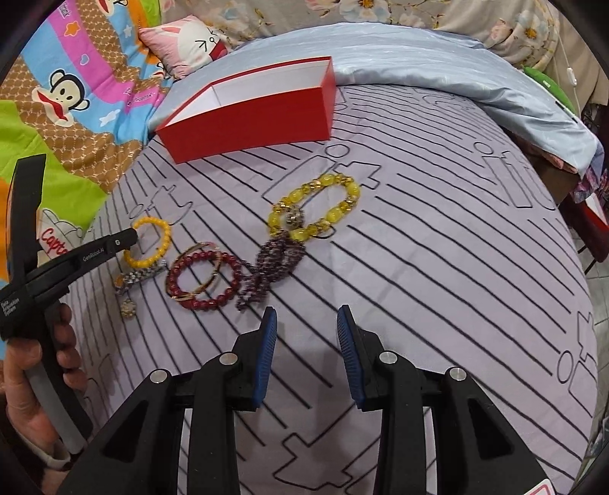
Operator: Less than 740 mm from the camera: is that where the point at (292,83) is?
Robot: yes
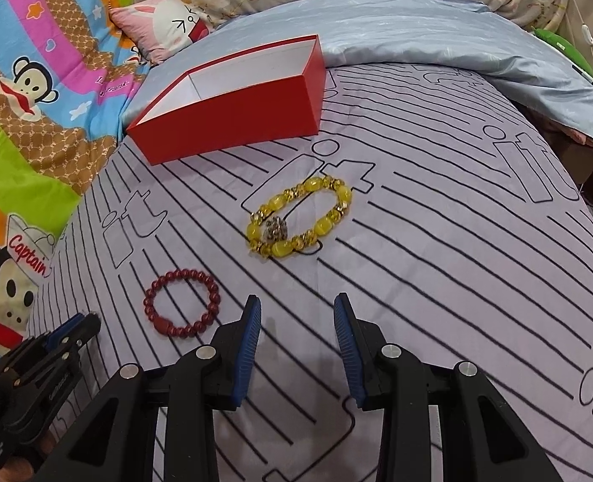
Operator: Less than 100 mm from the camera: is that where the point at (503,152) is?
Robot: no
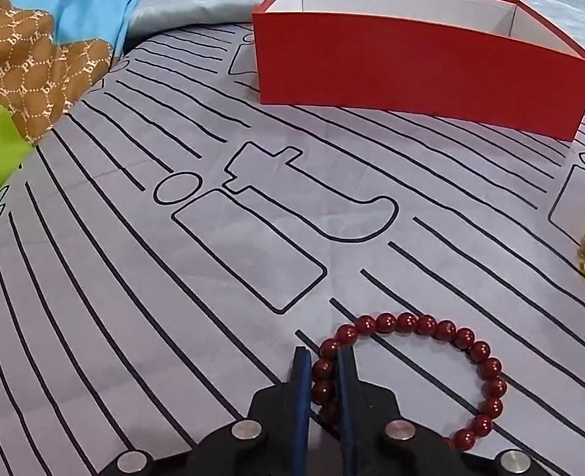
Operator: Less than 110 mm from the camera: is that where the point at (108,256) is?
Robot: no
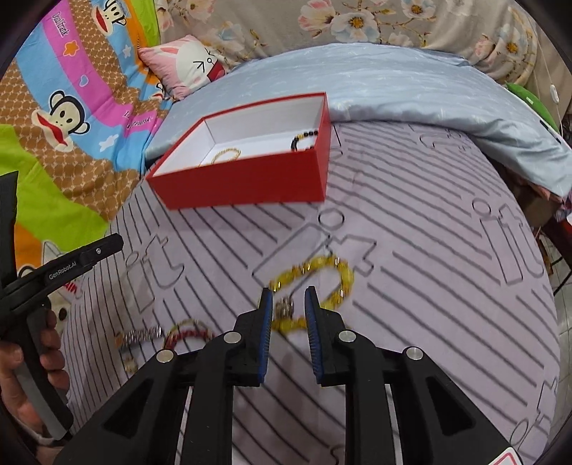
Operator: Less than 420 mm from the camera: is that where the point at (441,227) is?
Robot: yes
